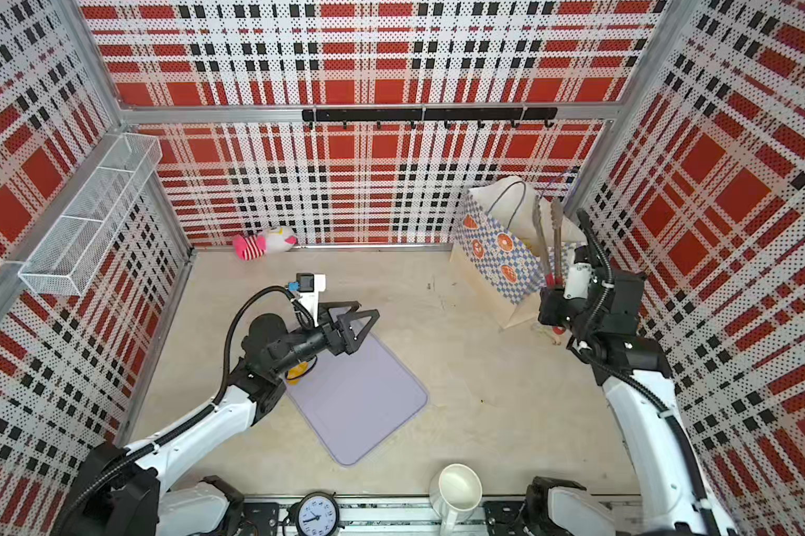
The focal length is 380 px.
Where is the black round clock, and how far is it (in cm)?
(313, 521), 72.8 cm
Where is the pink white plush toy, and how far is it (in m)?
(280, 239), 1.160 m
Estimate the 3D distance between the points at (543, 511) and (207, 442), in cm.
57.1
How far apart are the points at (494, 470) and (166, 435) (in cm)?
67.1
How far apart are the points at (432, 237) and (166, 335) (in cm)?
85.4
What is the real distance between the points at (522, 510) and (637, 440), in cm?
38.8
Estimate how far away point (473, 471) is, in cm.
72.9
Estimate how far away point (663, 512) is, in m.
0.395
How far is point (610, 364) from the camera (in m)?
0.503
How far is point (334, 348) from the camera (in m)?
0.646
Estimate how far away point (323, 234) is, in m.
1.268
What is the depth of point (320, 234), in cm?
126.5
